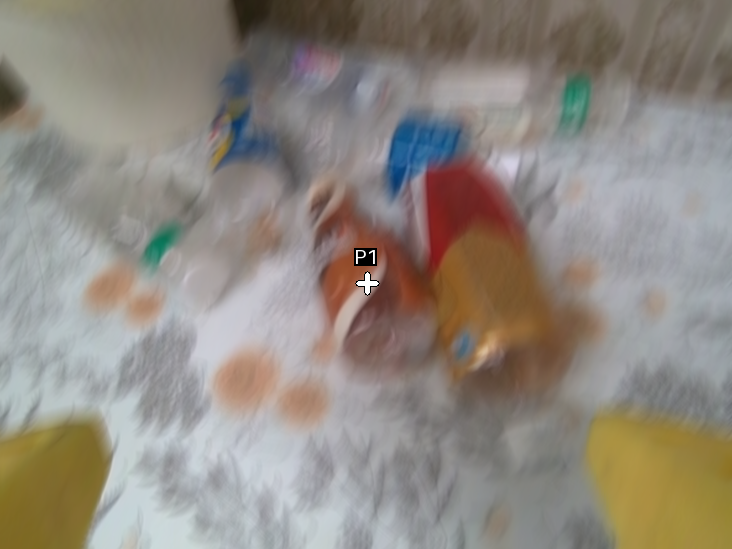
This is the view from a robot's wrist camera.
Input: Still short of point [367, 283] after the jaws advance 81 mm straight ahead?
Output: yes
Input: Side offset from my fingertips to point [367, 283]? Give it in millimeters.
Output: 15 mm to the right
